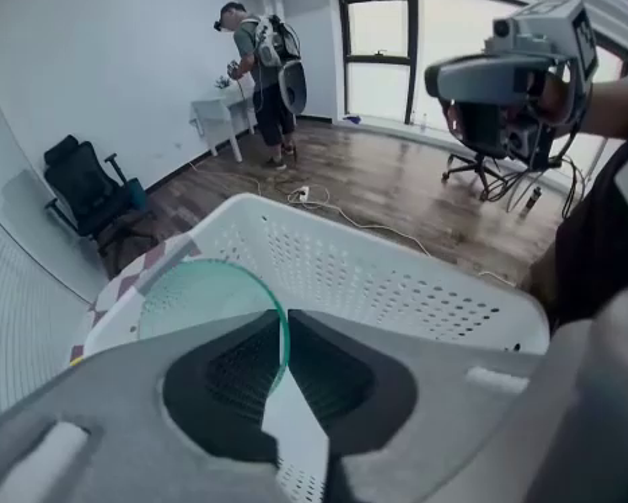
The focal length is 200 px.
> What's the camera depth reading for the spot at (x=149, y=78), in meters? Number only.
1.16
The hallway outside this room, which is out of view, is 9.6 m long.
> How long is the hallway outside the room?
9.6 m
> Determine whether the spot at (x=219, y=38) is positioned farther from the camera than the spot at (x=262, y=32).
Yes.
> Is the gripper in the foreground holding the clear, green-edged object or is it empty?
The gripper is holding the clear, green-edged object between its jaws.
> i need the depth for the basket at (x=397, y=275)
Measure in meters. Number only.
0.22
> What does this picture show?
It shows a close-up gripper view over a white plastic basket in a bright room, with a person wearing a backpack standing at a white table in the background.
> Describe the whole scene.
A gripper in the foreground holds a clear object with a green edge over a white perforated basket. Behind it is a room with a wood-look floor, white walls, office chairs and large windows. A person wearing a backpack stands at a small white table, and another person's arm is visible on the right beside a handheld device.
